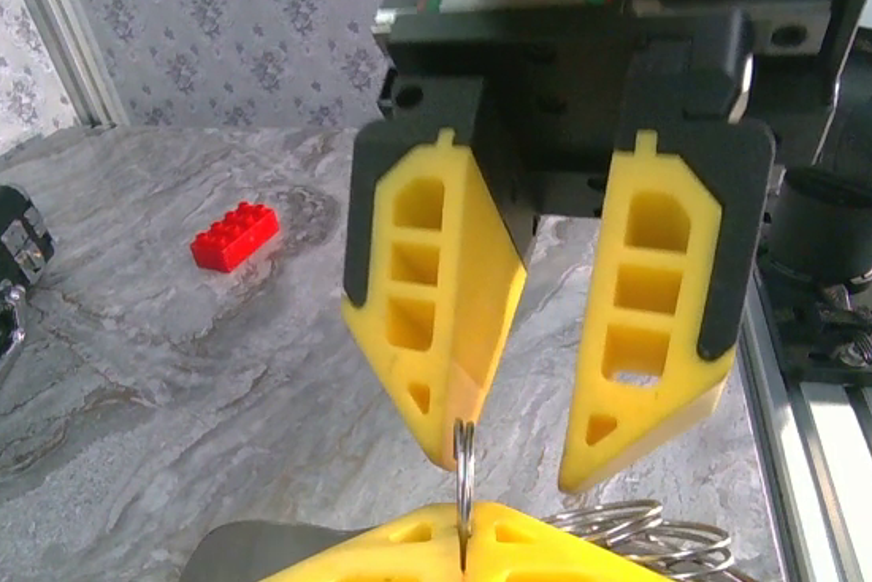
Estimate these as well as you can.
With only the camera's flash as light, would the red block seen at (249, 225) receive more flash light than the metal blade?
Answer:
no
Adding atmospheric haze in post, where far objects fade toward gray, which of the metal blade or the red block seen at (249, 225) would fade more toward gray?
Answer:
the red block
After spinning the image half a turn, is the red block seen at (249, 225) on the left-hand side?
Answer:
no
To crop the metal blade out of the photo while keeping the red block seen at (249, 225), which edge should you trim from: bottom or top?
Answer:
bottom
Turn the image a quarter turn counterclockwise. Which of the red block seen at (249, 225) or the metal blade would then be further left?
Answer:
the red block
